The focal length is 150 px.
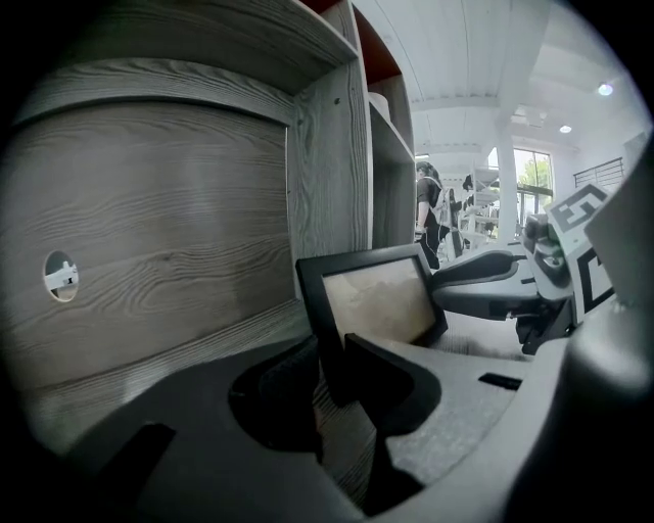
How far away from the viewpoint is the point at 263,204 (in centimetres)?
19.6

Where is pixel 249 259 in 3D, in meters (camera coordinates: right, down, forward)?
(-0.107, -0.001, 0.195)

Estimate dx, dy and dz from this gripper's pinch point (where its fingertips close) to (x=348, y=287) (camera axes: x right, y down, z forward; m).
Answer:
(0.008, -0.032, 0.011)

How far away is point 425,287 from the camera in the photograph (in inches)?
6.04

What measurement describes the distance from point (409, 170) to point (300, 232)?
11.90 inches

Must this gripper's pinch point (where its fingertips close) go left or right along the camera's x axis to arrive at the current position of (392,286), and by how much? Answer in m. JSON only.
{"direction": "right", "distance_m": 0.051}

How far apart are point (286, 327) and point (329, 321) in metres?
0.108

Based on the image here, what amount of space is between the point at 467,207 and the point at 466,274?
383.3 centimetres

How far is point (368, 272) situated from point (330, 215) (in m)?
0.084

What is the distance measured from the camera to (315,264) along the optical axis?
116mm

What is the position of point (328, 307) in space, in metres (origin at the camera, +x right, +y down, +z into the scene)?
(0.000, 0.035, 0.112)

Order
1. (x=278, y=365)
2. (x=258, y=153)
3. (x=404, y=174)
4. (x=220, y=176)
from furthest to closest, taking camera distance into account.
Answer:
(x=404, y=174) > (x=258, y=153) > (x=220, y=176) > (x=278, y=365)

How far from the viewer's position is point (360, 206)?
149 millimetres

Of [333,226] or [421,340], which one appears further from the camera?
[333,226]

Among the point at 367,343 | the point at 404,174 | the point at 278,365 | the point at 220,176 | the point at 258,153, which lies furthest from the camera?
the point at 404,174

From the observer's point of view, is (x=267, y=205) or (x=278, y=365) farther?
(x=267, y=205)

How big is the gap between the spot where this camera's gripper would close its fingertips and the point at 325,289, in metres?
0.034

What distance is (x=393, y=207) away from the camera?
359 mm

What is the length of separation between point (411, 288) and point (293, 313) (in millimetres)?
165

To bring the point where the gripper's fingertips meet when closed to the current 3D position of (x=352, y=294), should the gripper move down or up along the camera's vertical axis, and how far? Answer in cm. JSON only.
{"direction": "up", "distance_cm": 2.6}

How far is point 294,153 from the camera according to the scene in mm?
191

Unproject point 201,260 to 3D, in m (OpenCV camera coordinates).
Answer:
(-0.147, 0.000, 0.149)

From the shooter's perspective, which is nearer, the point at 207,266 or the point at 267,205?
the point at 207,266

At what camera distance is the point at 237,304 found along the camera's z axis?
0.188 m

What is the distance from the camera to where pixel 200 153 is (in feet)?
0.398

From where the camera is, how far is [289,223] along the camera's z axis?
228 millimetres

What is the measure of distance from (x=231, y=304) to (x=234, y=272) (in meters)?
0.045
